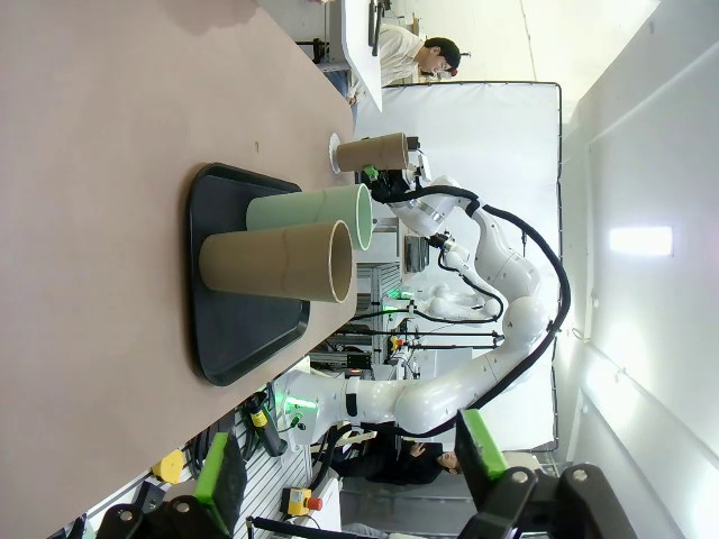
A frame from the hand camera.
Operator: What's the real length of the tan cup near (300, 263), longest dimension?
(A) 58 mm (B) 169 mm (C) 99 mm
Robot: B
Operator: Width across the tan cup near (300, 263), please.
(A) 18 mm (B) 36 mm (C) 137 mm (D) 70 mm
Robot: D
Operator: Which is closer to the camera if you compare the black tray and the tan cup near (300, 263)?
(A) the tan cup (B) the black tray
Robot: A
